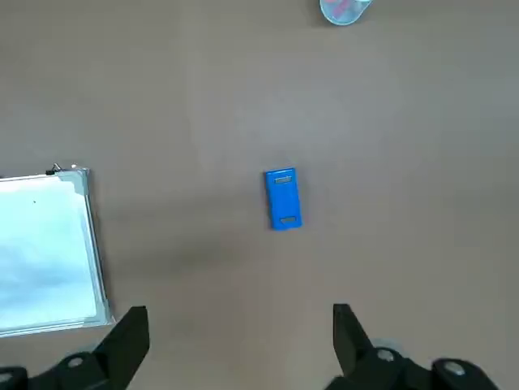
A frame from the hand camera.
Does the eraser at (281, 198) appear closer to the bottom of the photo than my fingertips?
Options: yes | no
no
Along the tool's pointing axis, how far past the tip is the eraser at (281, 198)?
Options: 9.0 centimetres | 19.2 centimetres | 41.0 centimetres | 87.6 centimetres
41.0 centimetres
